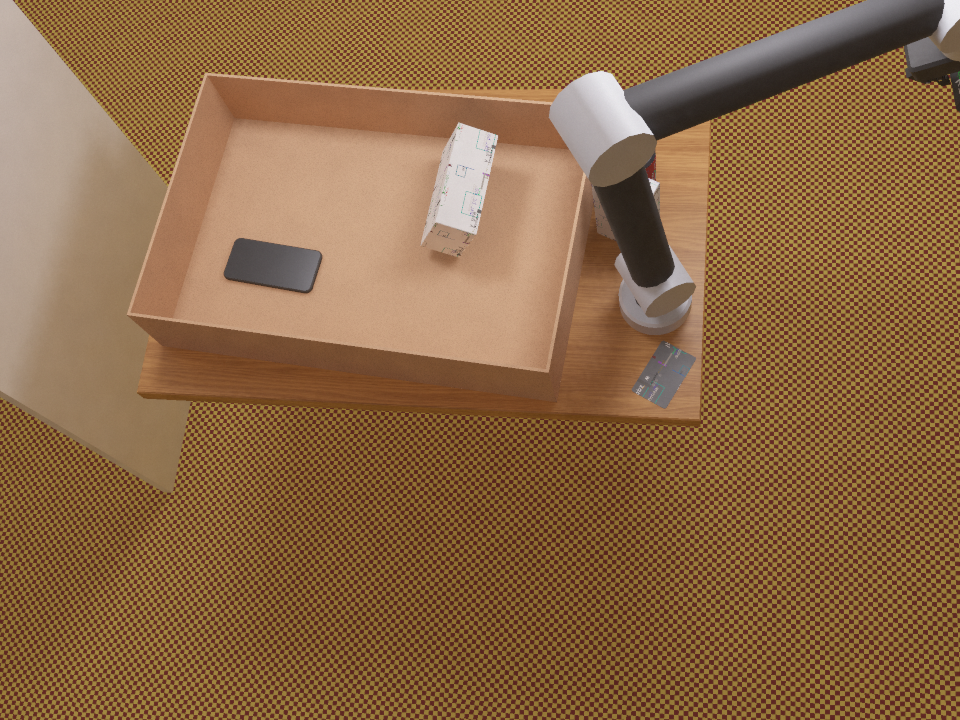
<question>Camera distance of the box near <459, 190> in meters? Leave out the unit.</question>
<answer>1.57</answer>
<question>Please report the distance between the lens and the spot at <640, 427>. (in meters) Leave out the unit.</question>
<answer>2.16</answer>
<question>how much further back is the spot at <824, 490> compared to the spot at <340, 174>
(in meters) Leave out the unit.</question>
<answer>0.34</answer>
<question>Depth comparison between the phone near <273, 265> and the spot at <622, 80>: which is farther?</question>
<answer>spot at <622, 80></answer>
